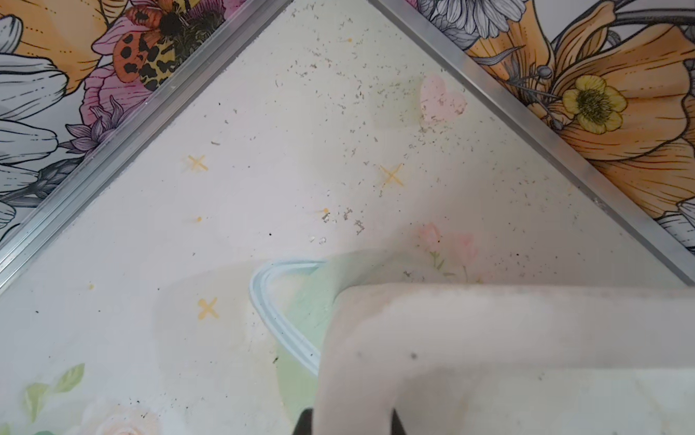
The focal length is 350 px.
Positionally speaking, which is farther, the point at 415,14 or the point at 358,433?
the point at 415,14

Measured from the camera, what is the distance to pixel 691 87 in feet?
0.850

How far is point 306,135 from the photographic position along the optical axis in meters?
0.367

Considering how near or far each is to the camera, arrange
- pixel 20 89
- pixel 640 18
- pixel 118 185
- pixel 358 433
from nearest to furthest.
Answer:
pixel 358 433 < pixel 640 18 < pixel 20 89 < pixel 118 185

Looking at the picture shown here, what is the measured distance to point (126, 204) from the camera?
352 mm

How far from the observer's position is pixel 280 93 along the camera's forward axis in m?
0.376

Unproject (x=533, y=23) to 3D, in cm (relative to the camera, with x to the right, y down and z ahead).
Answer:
(16.6, -16.1, 31.4)

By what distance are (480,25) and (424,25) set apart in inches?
2.61

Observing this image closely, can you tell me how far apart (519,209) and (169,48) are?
39.2cm

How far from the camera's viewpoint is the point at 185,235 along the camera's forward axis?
34.5 centimetres

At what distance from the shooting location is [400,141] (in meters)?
0.367

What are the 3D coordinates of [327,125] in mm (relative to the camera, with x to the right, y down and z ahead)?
(-21, -89, 370)

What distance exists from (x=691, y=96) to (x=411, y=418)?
324 millimetres

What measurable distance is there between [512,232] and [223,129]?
0.313 metres

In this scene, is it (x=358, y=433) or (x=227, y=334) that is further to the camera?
(x=227, y=334)

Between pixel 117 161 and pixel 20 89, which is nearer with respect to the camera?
pixel 20 89

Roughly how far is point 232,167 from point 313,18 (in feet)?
0.590

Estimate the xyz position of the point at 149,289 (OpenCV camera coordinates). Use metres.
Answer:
(-0.190, 0.066, 0.335)

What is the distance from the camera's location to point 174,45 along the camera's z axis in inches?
14.64

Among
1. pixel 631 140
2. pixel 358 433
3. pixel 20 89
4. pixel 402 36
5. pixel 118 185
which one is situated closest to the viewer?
pixel 358 433

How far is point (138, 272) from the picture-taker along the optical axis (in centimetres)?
33.8

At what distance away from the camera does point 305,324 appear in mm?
330

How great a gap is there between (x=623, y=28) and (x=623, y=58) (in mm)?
24
